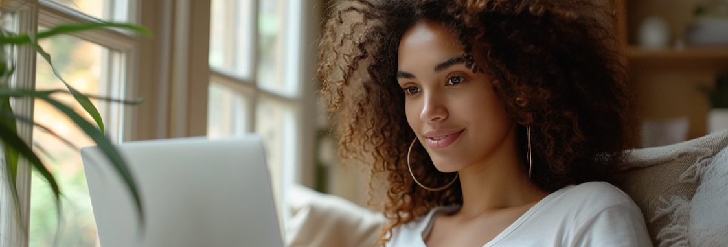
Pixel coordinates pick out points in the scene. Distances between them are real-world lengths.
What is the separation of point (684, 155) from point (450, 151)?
389 mm

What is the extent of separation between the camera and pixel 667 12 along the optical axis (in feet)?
11.5

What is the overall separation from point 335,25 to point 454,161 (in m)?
0.44

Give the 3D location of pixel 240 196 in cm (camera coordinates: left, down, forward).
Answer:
(17, 10, 104)

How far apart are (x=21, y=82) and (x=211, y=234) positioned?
432 mm

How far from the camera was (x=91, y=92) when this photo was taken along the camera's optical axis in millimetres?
1455

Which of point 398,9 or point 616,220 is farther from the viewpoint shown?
point 398,9

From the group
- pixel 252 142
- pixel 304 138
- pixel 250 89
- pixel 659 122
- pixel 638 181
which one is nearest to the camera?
pixel 252 142

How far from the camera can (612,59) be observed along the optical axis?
1.36 m

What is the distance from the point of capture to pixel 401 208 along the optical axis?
1635 millimetres

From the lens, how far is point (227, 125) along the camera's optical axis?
210 centimetres

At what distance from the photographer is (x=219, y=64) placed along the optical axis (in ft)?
6.74

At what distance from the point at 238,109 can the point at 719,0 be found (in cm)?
236

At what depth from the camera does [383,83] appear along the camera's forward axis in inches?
61.1

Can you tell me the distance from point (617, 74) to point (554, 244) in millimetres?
359

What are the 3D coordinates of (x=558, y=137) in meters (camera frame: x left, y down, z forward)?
(-0.34, 0.02, 1.34)

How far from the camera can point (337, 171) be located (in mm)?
2992

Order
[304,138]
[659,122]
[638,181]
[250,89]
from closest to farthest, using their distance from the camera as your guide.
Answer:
[638,181], [250,89], [304,138], [659,122]

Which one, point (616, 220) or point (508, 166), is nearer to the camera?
point (616, 220)

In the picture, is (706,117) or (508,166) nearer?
(508,166)

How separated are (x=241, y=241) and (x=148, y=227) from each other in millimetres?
125

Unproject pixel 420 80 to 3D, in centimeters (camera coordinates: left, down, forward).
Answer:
(-10, -8, 133)

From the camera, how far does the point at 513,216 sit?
1.35 m
